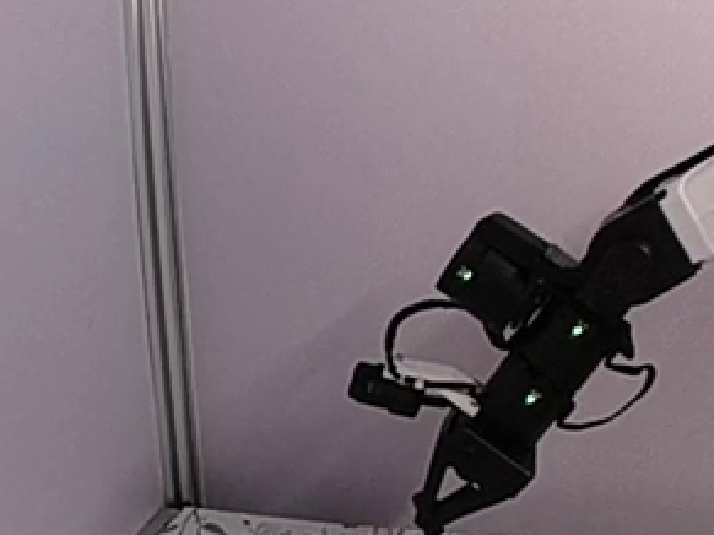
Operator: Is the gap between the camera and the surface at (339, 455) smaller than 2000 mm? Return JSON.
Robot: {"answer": true}
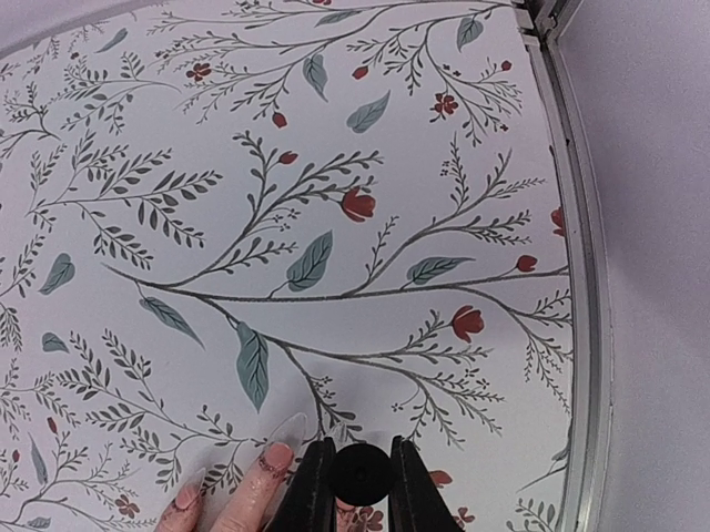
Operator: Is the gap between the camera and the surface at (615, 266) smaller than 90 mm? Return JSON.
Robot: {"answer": false}
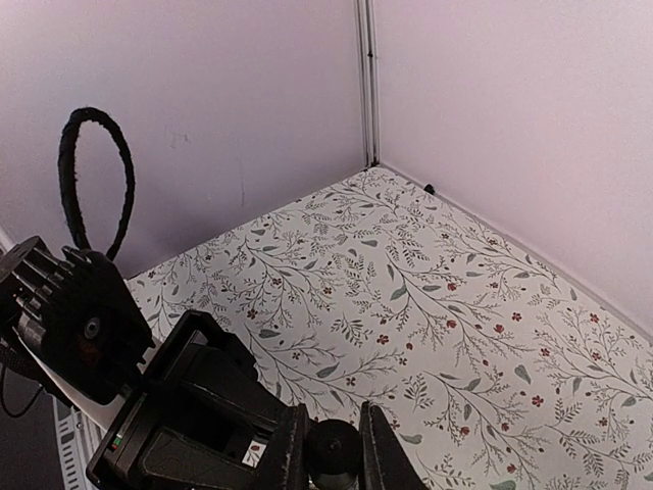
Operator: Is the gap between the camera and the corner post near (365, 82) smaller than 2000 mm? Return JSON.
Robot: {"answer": true}
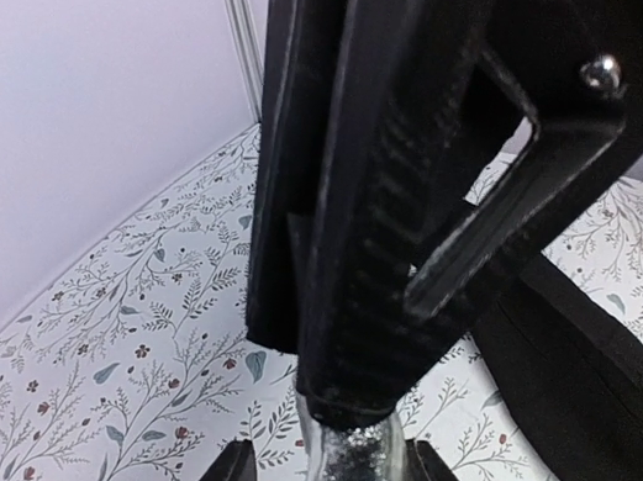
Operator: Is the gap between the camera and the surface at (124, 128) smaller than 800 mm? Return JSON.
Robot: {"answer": true}
